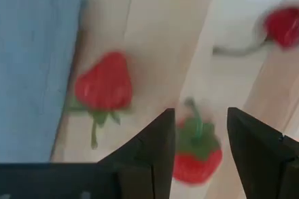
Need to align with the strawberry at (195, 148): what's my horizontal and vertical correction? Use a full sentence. For a straight-on approach to the strawberry at (195, 148), shift the end effector 0.0 inches left and 1.3 inches down.
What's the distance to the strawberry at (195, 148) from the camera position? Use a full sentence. The strawberry at (195, 148) sits 5.3 inches from the camera.
